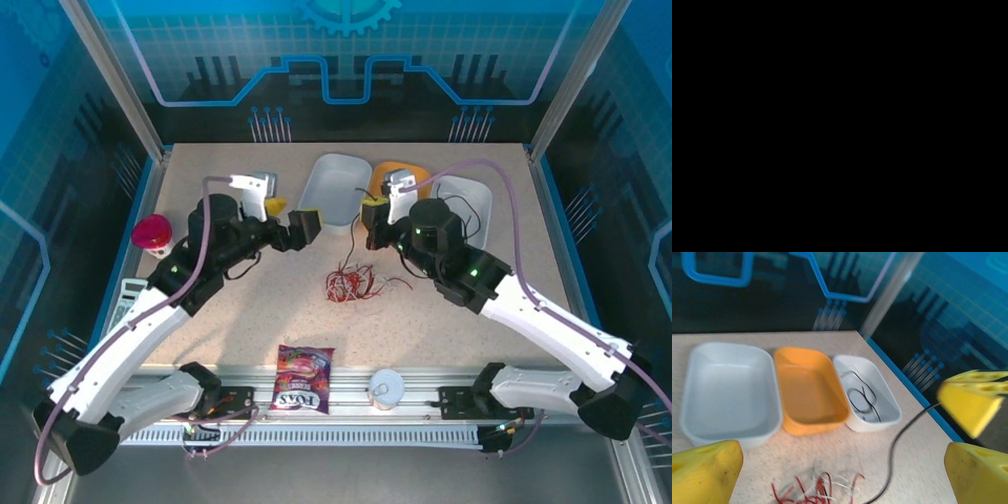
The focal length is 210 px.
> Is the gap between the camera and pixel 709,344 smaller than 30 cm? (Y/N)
N
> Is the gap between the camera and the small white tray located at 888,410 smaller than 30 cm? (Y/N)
N
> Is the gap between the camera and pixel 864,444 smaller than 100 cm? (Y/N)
Y
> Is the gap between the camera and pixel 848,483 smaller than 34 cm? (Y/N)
N
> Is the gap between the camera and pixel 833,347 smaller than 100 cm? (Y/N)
Y
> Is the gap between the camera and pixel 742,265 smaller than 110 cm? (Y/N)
Y
